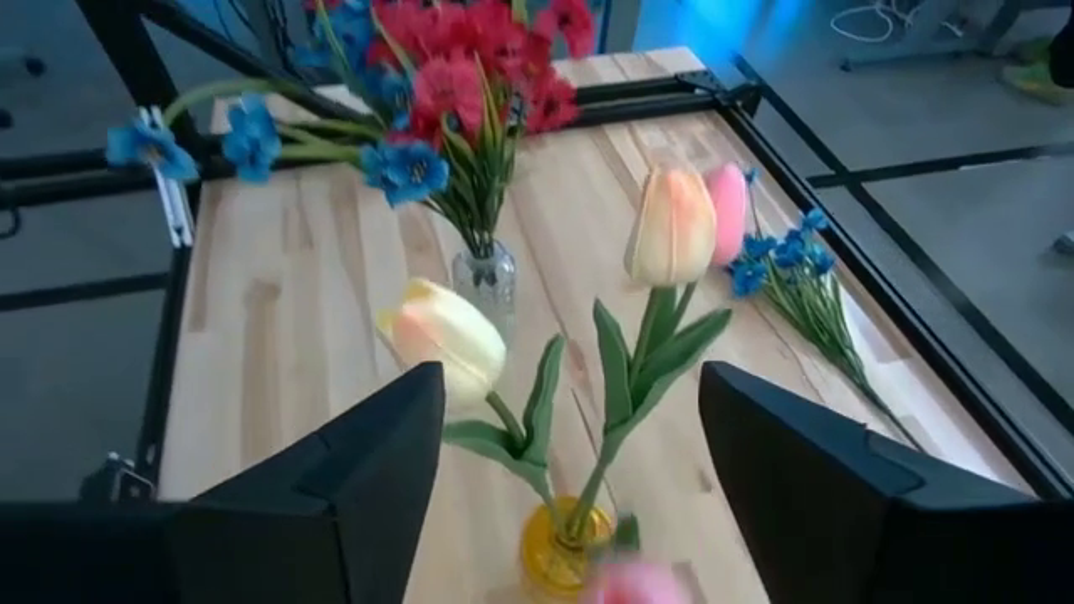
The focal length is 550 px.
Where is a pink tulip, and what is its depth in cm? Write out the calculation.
Pixel: (725, 182)
Edges: (725, 165), (733, 259)
Size in the image = √((733 - 725)² + (259 - 165)²) = 94 px
True size ≈ 4.2 cm
Depth = focal length · true size / size in the image = 550 · 4.2 / 94 = 24.6 cm
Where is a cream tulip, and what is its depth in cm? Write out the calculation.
Pixel: (673, 237)
Edges: (660, 286), (691, 169)
Size in the image = √((691 - 660)² + (286 - 169)²) = 121 px
True size ≈ 4.5 cm
Depth = focal length · true size / size in the image = 550 · 4.5 / 121 = 20.5 cm
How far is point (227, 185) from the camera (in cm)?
67.7
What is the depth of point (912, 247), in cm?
185.8
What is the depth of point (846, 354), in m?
0.54
